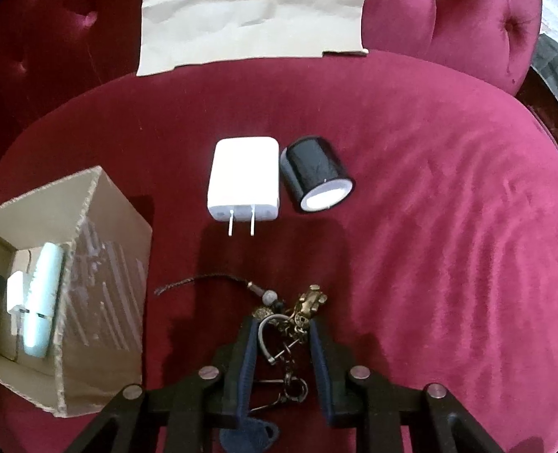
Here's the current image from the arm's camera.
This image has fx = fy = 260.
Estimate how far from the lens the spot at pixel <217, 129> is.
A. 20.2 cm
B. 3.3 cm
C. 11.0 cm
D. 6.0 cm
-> A
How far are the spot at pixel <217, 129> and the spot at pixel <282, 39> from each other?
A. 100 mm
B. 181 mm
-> B
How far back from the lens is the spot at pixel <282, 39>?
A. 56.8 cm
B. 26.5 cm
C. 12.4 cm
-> B
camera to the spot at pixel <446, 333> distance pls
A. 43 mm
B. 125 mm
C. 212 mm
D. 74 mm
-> B
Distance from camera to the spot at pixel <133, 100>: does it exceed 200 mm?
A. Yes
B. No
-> A
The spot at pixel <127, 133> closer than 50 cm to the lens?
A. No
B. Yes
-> B
